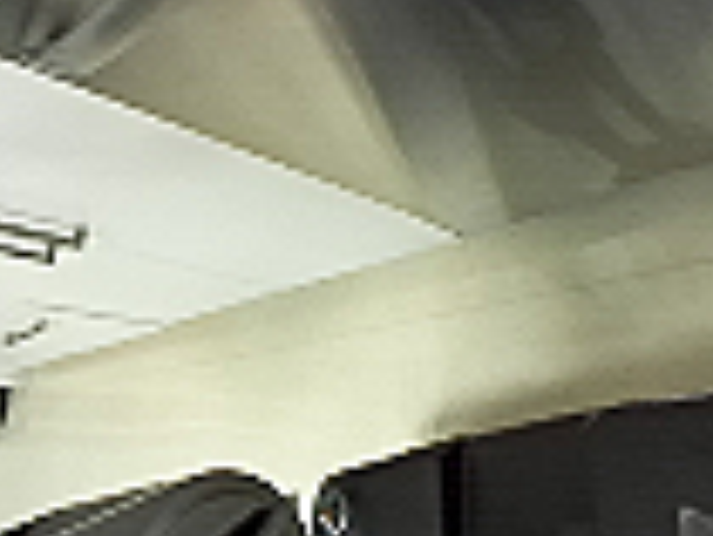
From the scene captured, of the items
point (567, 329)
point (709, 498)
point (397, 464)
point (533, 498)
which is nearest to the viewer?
point (709, 498)

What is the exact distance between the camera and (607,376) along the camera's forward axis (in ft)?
2.86

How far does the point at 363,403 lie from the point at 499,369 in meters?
0.33

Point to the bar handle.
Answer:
(118, 16)

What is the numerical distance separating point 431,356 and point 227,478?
2.930ft

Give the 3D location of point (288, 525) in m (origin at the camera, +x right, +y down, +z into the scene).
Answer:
(-0.029, 0.115, 0.278)

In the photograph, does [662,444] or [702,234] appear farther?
[702,234]

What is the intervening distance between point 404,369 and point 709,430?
67.6 centimetres

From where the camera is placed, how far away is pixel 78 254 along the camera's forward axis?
3.646ft

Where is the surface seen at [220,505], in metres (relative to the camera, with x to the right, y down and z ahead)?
(-0.057, 0.102, 0.270)

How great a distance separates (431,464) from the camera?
0.75 meters

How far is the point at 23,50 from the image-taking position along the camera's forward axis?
51.1 centimetres

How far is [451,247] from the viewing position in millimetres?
1147

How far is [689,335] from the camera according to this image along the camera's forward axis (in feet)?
2.63

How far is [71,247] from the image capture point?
1.04 meters

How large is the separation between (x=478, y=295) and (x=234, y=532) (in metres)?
0.87

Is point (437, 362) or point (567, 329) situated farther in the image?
point (437, 362)

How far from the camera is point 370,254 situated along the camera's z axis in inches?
43.09
